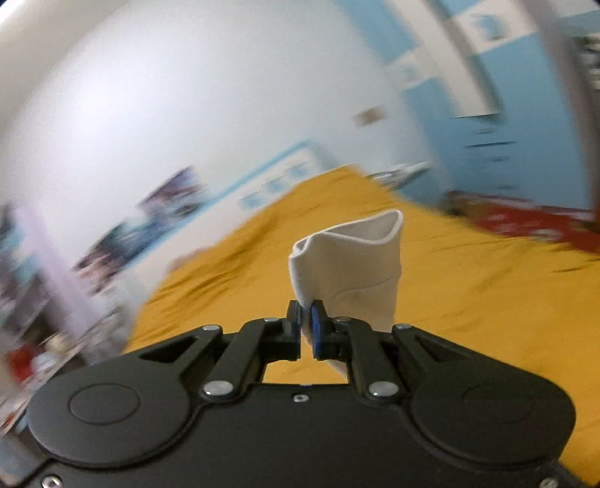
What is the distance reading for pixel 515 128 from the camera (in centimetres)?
98.2

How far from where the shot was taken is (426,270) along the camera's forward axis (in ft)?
1.854

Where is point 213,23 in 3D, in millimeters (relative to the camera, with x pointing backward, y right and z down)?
(-1353, -592, -1465)

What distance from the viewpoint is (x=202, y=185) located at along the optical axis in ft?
5.194

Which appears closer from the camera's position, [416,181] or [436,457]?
[436,457]

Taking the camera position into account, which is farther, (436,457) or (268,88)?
(268,88)

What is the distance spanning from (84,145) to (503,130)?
8.338ft

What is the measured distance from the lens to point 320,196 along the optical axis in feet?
4.496

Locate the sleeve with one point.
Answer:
(348,270)

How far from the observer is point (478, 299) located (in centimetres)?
39.6

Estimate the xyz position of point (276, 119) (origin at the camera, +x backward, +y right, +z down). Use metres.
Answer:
(-1.577, -0.157, -0.754)

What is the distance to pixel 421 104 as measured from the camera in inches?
61.27

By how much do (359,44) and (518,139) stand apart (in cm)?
122.6

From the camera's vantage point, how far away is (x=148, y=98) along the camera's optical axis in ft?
4.606

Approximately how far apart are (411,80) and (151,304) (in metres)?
2.061

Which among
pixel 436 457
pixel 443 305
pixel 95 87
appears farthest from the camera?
pixel 95 87

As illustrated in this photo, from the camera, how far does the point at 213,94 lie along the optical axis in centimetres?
147.8

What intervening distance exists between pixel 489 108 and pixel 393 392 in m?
1.554
